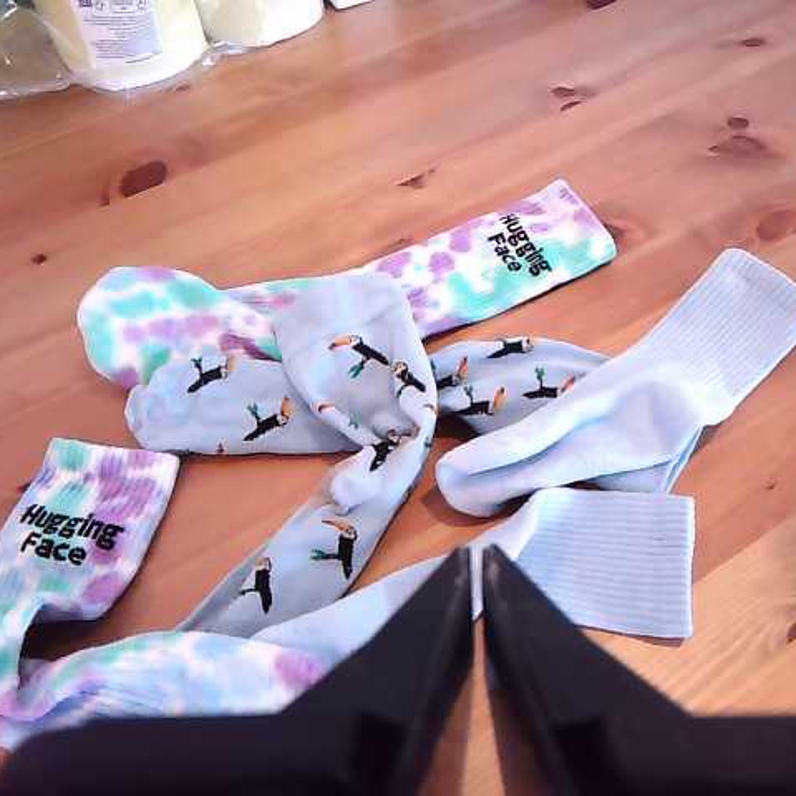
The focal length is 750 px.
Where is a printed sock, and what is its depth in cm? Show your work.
Position in the image: (627, 423)
Edges: (604, 364), (680, 468)
Apparent size = √((680 − 604)² + (468 − 364)²) = 129 px
Physical size ≈ 6.7 cm
Distance from the camera = focal length × physical size / apparent size = 750 × 6.7 / 129 = 39.0 cm
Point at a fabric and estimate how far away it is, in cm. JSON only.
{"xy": [70, 546], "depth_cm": 36.3}
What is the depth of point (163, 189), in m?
0.519
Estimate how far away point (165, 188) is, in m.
0.520
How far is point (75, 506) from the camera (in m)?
0.375
